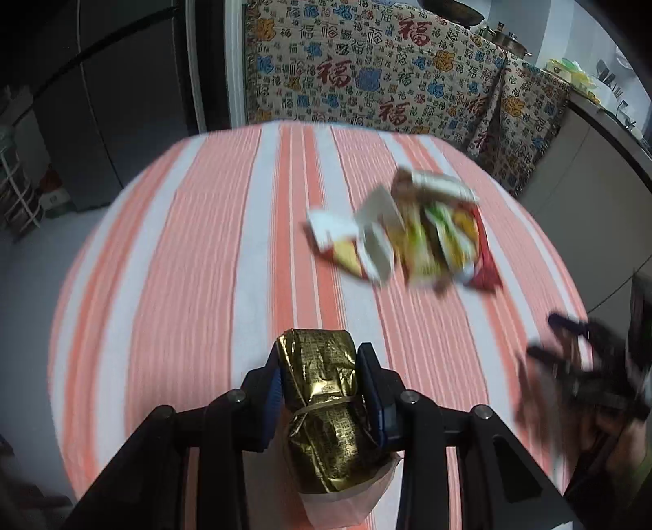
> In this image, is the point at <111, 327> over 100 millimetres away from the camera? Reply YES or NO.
YES
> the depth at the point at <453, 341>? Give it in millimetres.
172 millimetres
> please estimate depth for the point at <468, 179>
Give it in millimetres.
305 millimetres
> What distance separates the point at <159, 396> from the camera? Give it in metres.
0.129 metres
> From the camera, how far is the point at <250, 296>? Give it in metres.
0.177 metres
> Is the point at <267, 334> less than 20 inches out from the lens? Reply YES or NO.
YES
